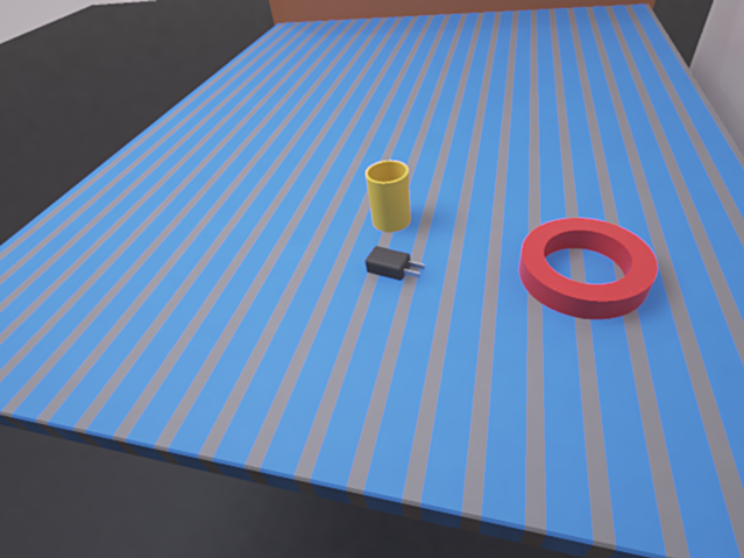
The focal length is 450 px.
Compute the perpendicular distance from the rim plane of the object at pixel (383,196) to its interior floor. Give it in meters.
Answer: 0.057 m
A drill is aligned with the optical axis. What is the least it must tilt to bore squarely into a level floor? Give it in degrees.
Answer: 46 deg
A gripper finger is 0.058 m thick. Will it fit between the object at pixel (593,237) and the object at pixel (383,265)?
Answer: Yes
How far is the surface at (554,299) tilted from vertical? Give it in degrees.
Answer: 0 deg
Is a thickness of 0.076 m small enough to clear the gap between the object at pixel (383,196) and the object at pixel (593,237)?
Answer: Yes
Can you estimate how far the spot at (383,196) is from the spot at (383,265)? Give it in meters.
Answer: 0.080 m
